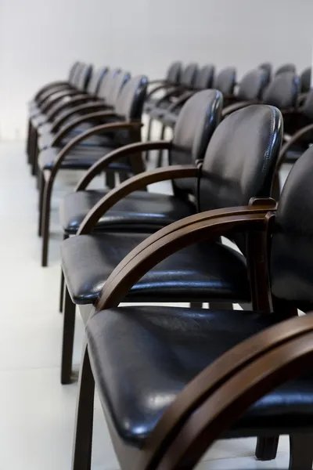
Give the depth of the leather seat cushion seen at column 160, row 281 relative to the camera. (in metres)
=> 2.32 m.
Which is nearest the camera out of the curved wooden armrest seen at column 175, row 244 and the chair leg seen at column 67, row 338?
=> The curved wooden armrest.
What's the end-to-end length of the leather seat cushion seen at column 160, row 281, in metres?
=> 0.46 m.
